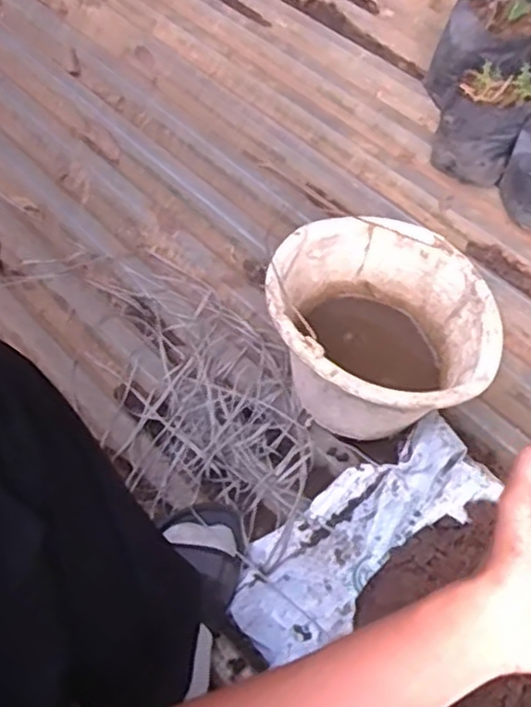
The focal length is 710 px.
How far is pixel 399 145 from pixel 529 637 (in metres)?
0.87

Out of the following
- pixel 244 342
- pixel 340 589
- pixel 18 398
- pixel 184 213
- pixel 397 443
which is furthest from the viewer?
pixel 184 213

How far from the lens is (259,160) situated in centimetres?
109.2

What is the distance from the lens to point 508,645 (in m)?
0.40

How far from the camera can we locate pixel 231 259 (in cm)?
100.3

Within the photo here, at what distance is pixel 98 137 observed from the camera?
112.4 centimetres

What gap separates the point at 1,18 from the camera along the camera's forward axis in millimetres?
1268

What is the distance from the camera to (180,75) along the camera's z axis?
118.6 cm

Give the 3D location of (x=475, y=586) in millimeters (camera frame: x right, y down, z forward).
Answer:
(119, 132, 406)

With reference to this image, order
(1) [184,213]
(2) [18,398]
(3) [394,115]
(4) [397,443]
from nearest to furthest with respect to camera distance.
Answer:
(2) [18,398] < (4) [397,443] < (1) [184,213] < (3) [394,115]

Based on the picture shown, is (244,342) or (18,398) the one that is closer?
(18,398)

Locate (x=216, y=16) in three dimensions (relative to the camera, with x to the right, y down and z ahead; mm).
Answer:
(-87, -600, 1268)

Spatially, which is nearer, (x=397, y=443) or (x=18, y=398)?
(x=18, y=398)

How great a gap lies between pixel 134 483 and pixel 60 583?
1.415 feet

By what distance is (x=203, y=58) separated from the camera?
1207mm

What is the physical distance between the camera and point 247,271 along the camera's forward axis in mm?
996

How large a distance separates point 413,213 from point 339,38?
38.6 centimetres

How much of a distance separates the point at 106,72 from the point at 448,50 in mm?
546

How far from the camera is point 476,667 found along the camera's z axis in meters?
0.40

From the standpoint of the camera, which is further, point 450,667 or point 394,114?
point 394,114

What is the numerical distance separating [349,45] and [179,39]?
0.958 feet

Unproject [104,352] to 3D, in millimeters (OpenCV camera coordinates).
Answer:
(-208, -1, 909)

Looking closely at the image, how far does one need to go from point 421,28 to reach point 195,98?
42.8cm
